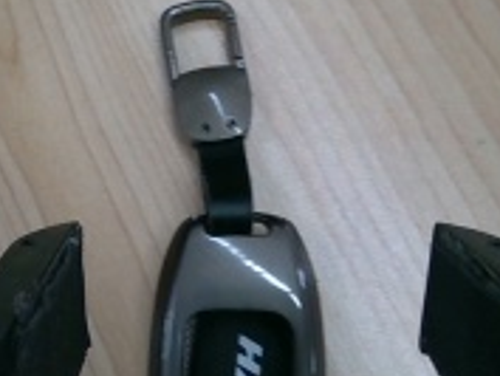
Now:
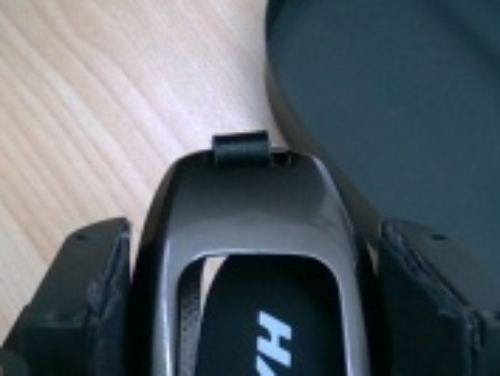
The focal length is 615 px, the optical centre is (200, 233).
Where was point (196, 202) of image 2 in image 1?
moved
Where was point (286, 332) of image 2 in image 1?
moved
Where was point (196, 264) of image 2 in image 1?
moved
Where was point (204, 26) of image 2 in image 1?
out of view
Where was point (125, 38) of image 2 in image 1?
out of view
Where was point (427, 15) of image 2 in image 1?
out of view
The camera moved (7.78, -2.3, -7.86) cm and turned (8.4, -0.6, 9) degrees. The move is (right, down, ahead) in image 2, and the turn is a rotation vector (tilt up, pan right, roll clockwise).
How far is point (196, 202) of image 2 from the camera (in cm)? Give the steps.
Match in image 1: it moved, so can't triangulate
Depth ~ 10.1 cm
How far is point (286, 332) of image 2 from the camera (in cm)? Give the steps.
Match in image 1: it moved, so can't triangulate
Depth ~ 9.0 cm
